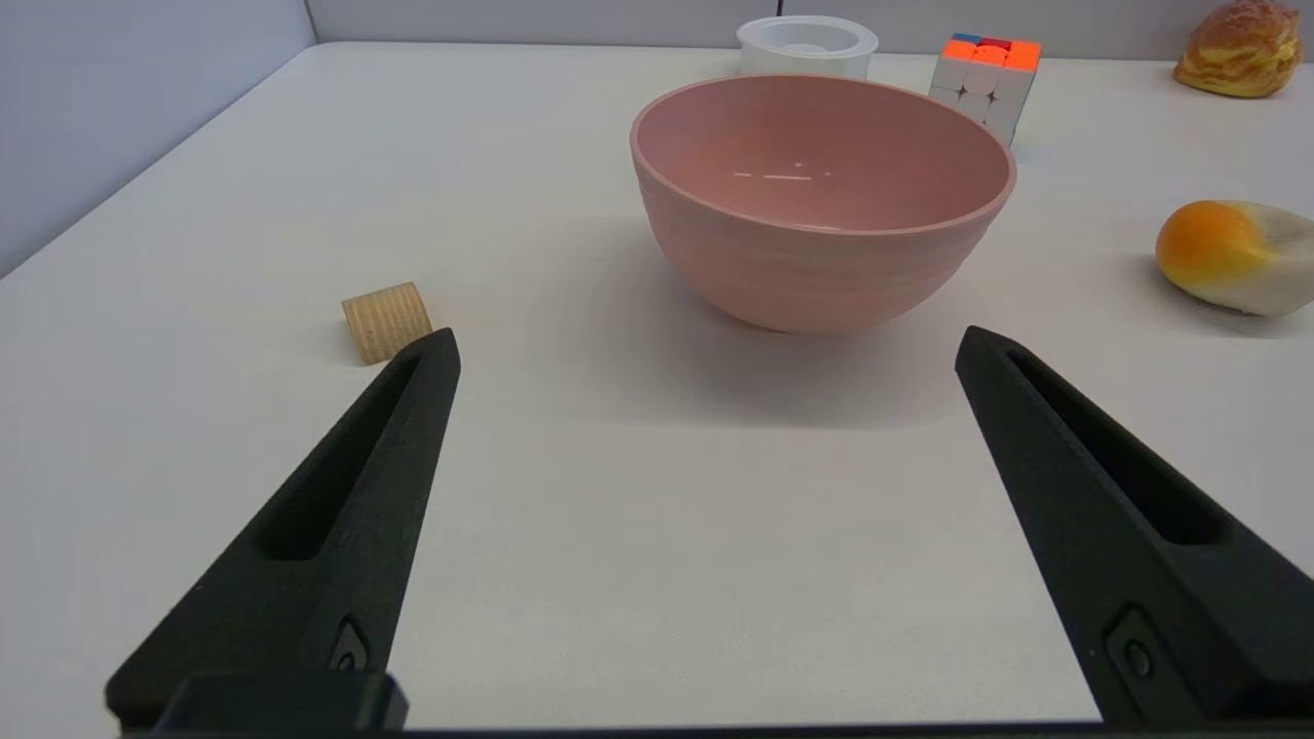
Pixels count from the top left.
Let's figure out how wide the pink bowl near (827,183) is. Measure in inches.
4.9 in
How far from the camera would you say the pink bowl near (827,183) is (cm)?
32.4 cm
